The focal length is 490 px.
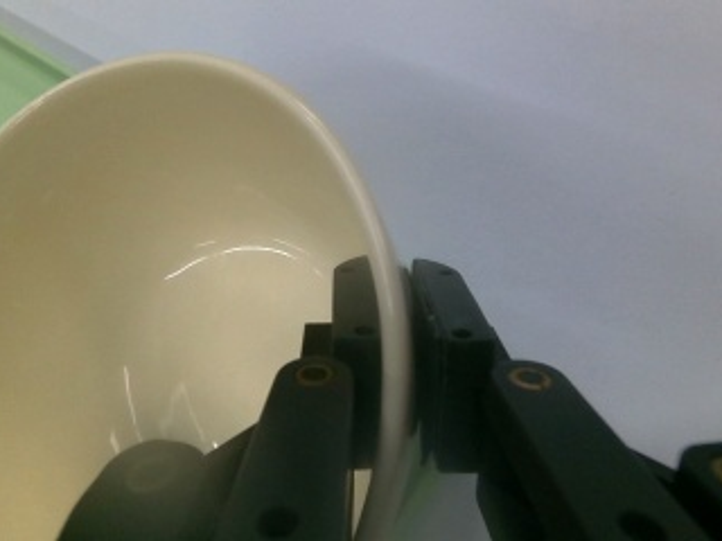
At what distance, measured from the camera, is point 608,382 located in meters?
0.121

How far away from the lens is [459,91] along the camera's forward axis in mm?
151

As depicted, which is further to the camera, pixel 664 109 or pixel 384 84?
pixel 384 84

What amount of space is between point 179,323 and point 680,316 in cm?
12.9

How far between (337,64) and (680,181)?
0.357ft

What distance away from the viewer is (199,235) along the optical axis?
13.5 cm

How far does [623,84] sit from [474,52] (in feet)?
0.144

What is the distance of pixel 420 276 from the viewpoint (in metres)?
0.096

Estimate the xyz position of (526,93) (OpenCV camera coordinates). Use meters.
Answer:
(0.049, -0.052, 0.145)

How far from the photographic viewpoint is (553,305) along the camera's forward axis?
0.423ft

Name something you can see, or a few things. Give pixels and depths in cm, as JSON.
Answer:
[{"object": "bowl", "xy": [129, 296], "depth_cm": 14.2}]

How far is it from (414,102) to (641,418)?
10.8 cm

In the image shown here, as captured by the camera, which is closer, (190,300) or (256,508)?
(256,508)

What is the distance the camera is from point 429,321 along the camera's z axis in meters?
0.080

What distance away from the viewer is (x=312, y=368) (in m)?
0.072

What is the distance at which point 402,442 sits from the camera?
2.96 inches

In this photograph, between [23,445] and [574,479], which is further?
[23,445]

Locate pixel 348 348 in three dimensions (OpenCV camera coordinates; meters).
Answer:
(-0.002, 0.012, 0.075)
